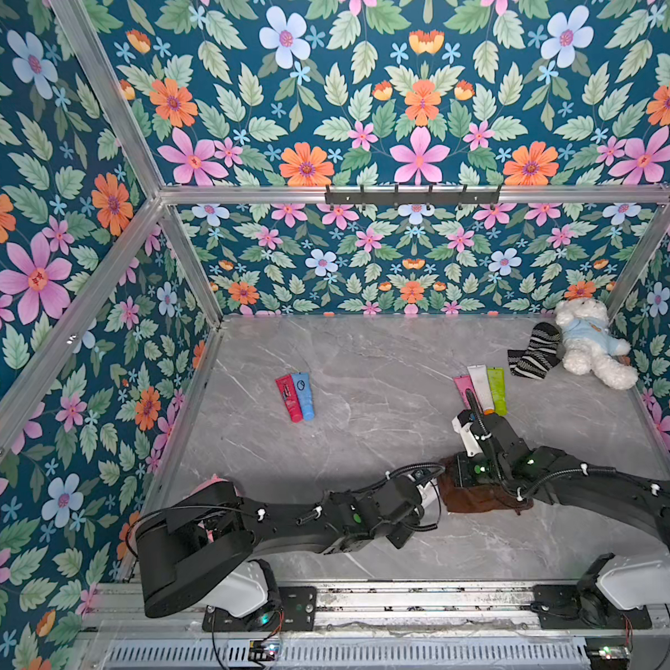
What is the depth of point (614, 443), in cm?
97.7
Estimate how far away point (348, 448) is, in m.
0.963
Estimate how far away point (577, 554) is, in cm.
81.4
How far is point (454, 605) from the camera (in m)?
0.761
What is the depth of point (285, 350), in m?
1.145
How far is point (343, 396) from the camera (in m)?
1.049
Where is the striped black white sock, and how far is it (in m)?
(545, 350), 1.118 m
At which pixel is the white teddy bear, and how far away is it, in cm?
(590, 347), 104.6 cm
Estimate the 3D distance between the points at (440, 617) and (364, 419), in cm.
44.3
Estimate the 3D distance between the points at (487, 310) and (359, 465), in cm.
62.1
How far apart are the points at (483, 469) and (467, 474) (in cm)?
4.3
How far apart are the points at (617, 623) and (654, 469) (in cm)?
35.6
